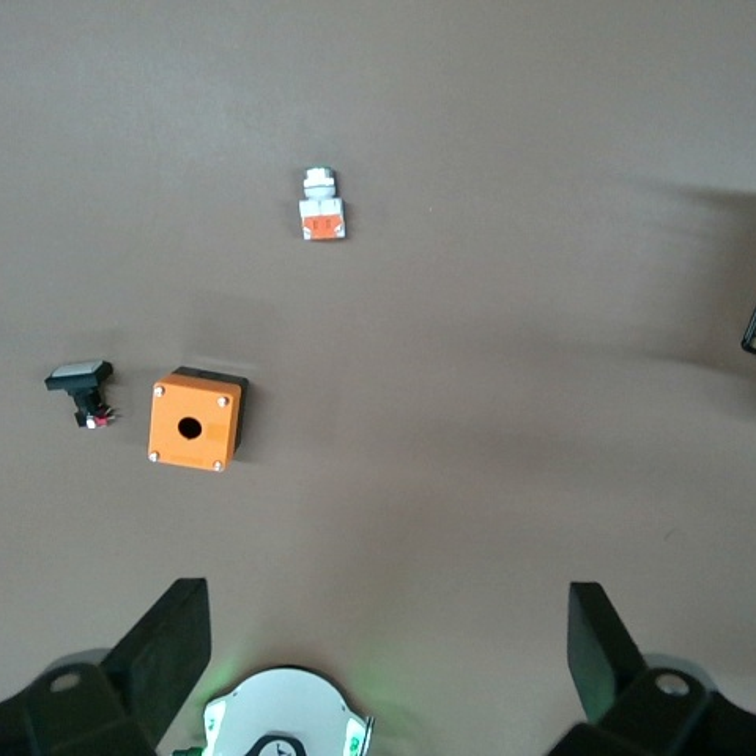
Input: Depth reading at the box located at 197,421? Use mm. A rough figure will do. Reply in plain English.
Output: 560 millimetres from the camera.
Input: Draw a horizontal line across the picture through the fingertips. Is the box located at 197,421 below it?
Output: No.
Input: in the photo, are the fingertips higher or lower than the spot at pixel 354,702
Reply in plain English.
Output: In the photo, the fingertips appear higher than the spot at pixel 354,702.
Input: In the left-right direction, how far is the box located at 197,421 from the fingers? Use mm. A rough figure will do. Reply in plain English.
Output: 201 millimetres left or so.
